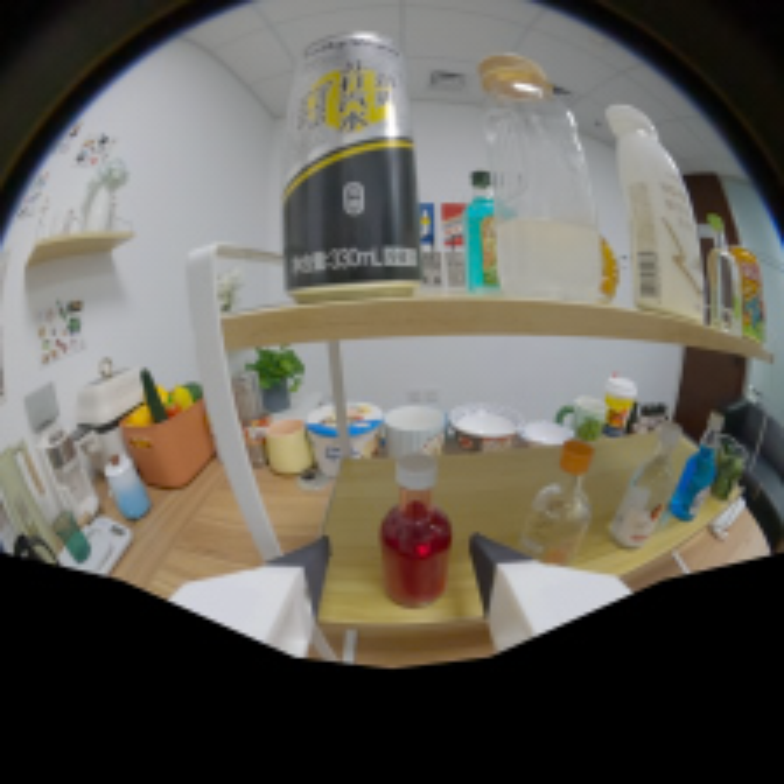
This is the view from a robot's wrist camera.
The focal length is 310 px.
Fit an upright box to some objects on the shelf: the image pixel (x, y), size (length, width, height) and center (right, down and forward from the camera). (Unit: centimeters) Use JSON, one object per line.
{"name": "red liquid bottle", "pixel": [414, 537], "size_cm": [3.3, 1.9, 10.0], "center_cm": [1.2, 8.1, 13.9]}

